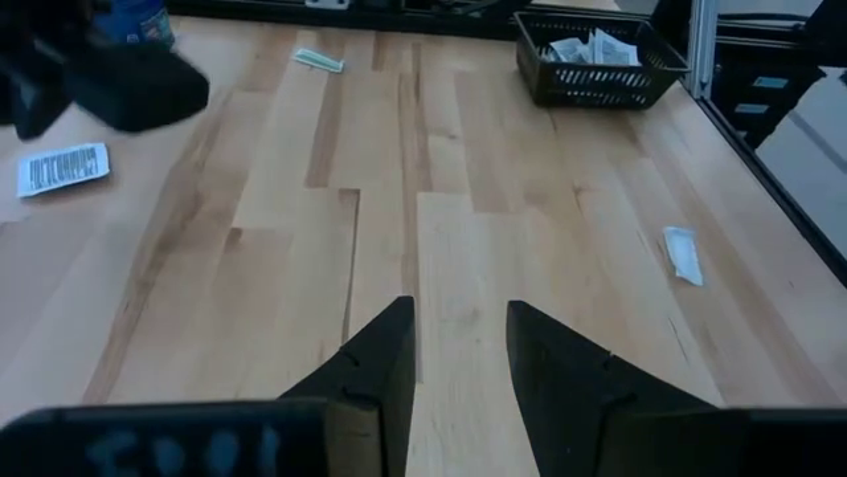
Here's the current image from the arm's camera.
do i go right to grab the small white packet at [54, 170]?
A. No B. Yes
A
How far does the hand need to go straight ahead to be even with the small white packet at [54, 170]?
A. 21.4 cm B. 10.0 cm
A
